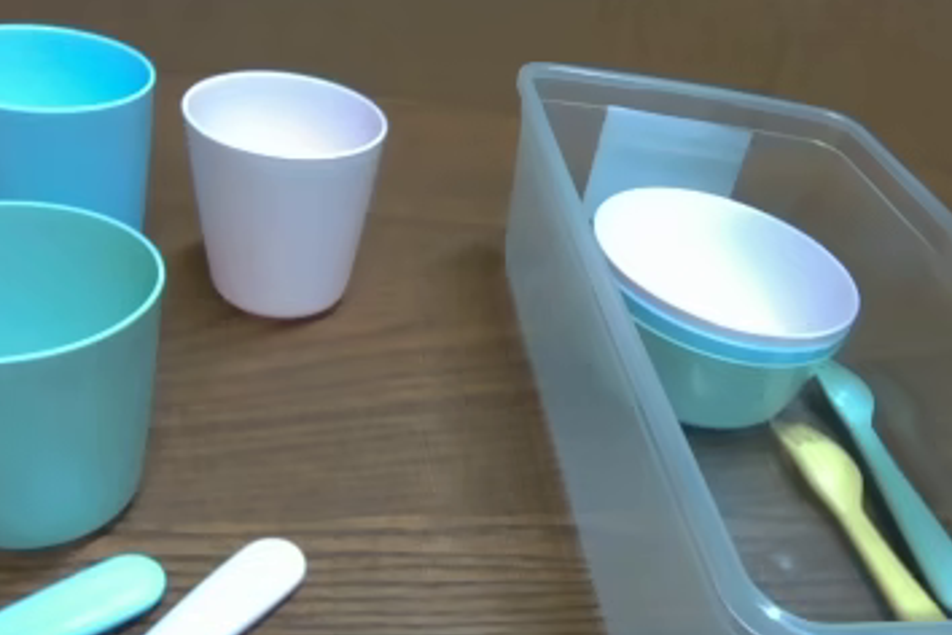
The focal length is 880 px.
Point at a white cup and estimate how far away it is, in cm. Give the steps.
Position in the image: (283, 130)
Endpoints: (285, 73), (285, 316)
Span in pixels = 316 - 73 = 243 px
Actual span ~ 10.1 cm
Distance from the camera = focal length * actual span / span in pixels = 880 * 10.1 / 243 = 36.6 cm
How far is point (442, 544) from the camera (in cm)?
30.4
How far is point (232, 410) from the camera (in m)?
0.328
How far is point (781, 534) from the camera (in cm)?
34.9
